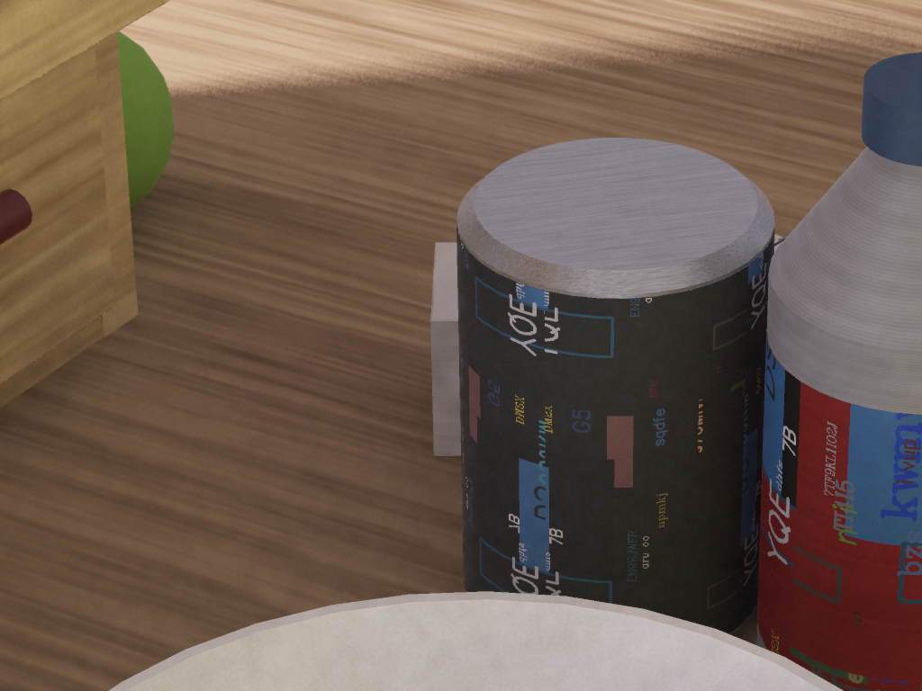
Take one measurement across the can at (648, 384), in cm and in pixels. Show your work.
Actual size ≈ 7.2 cm
Opposite edges: (459, 376), (763, 390)
Size in the image = √((763 − 459)² + (390 − 376)²) = 304 px
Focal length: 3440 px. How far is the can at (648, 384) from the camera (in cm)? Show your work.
Distance from the camera = focal length × actual size / size in the image = 3440 × 7.2 / 304 = 81.5 cm
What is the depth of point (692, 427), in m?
0.791
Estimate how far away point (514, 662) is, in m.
0.740
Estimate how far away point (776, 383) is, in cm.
76.9
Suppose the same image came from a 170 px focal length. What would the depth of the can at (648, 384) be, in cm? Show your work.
Distance from the camera = focal length × actual size / size in the image = 170 × 7.2 / 304 = 4.0 cm
